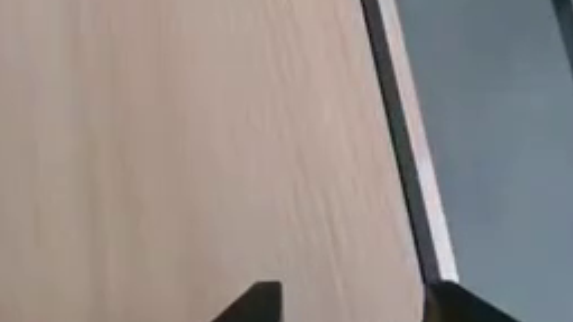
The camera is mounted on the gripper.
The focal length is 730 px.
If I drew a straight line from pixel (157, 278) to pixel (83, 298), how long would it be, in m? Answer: Roughly 0.017 m
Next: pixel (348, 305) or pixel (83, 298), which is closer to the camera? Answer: Pixel (83, 298)
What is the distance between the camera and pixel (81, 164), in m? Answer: Roughly 0.159 m
